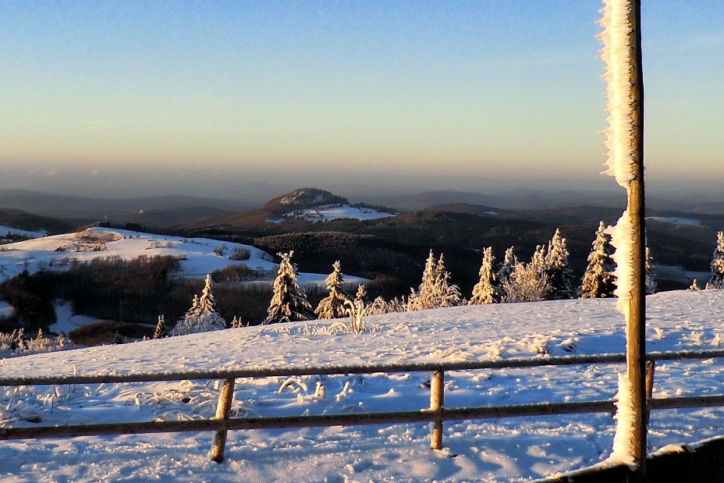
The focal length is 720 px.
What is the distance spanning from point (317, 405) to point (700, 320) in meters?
11.7

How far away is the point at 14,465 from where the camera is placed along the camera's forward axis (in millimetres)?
9739

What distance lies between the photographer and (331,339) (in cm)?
1949

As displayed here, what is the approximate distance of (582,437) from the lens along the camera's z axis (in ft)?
35.9

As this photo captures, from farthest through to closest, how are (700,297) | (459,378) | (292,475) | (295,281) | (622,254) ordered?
(295,281) > (700,297) > (459,378) > (292,475) > (622,254)

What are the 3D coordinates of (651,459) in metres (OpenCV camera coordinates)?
(2.03, 1.52, 5.40)

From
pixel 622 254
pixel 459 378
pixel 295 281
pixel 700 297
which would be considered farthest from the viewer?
pixel 295 281

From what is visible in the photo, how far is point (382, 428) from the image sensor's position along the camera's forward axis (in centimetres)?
1132

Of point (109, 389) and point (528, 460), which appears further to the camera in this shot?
point (109, 389)

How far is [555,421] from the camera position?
11636 millimetres

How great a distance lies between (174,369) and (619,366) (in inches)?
370

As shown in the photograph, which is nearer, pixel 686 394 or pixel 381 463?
pixel 381 463

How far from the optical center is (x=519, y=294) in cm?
5904

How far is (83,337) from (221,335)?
49.7 metres

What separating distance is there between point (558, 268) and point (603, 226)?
52119 millimetres

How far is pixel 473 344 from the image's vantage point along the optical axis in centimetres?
1715

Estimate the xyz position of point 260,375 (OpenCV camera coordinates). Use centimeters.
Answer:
(-134, 173, 956)

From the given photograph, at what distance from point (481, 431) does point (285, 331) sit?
1157 cm

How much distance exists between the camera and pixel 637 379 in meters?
5.07

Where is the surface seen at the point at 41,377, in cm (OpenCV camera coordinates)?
(-436, 183, 982)

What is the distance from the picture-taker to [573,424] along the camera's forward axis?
37.6ft

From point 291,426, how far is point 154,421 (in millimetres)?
1776
